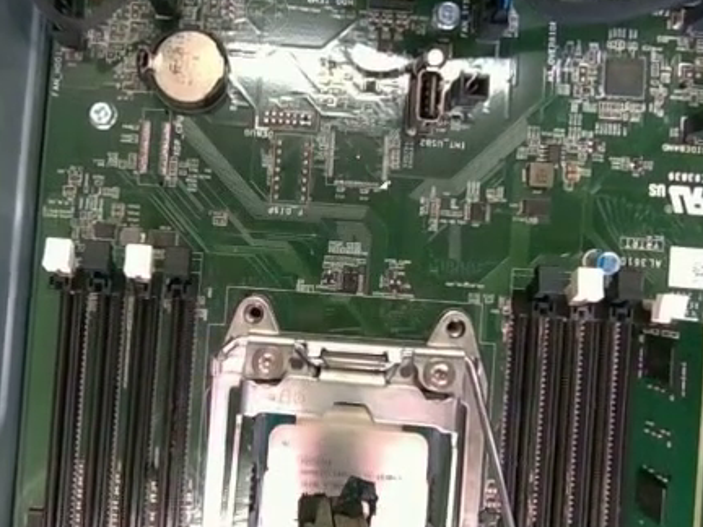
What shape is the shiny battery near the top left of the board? Round, like a coin
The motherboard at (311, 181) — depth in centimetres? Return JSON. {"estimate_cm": 18.2}
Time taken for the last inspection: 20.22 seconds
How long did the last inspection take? 20.22 seconds
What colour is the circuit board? The circuit board is green.
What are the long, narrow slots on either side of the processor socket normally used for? They are normally used to hold memory modules.
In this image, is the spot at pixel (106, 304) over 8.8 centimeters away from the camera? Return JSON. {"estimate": true}
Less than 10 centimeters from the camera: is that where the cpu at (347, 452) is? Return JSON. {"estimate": false}
